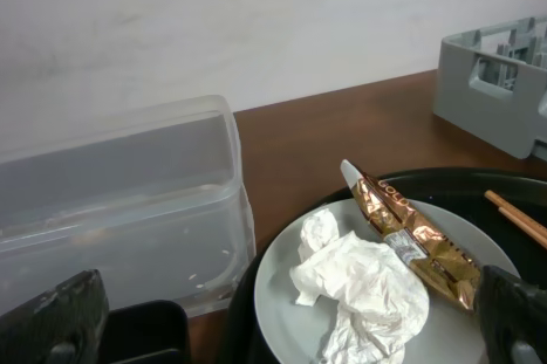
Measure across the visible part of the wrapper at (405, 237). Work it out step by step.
Physical size ≈ 3.7 cm
Endpoints: (394, 250), (425, 216)
Size in the image = sqrt((425 - 394)^2 + (250 - 216)^2) = 46 px
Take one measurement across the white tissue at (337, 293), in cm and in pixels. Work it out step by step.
Physical size ≈ 8.9 cm
Endpoints: (294, 267), (412, 337)
Size in the image = sqrt((412 - 294)^2 + (337 - 267)^2) = 137 px
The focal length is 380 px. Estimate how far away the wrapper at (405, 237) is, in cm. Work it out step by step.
Distance = focal length * physical size / size in the image = 380 * 3.7 / 46 = 30.6 cm
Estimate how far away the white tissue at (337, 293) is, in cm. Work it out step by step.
Distance = focal length * physical size / size in the image = 380 * 8.9 / 137 = 24.7 cm
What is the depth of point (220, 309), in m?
0.29
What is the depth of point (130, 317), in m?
0.25
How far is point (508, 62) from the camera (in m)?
0.41
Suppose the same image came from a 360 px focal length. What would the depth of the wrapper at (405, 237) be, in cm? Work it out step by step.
Distance = focal length * physical size / size in the image = 360 * 3.7 / 46 = 29.0 cm
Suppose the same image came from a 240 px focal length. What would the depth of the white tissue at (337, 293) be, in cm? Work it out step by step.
Distance = focal length * physical size / size in the image = 240 * 8.9 / 137 = 15.6 cm
